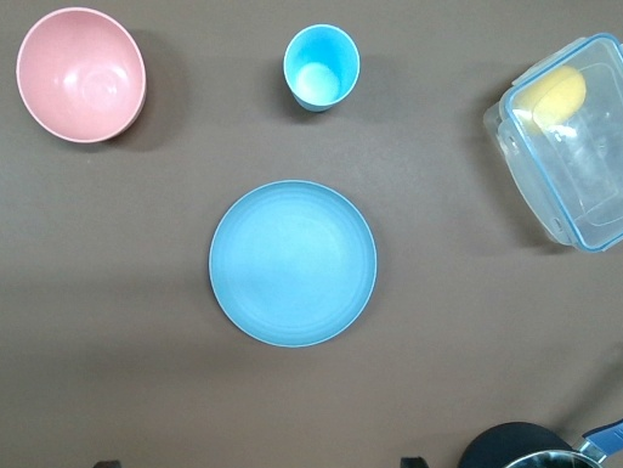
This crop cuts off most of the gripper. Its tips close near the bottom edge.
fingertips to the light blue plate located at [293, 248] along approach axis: 427 mm
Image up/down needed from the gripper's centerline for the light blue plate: up
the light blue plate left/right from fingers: 13 mm right
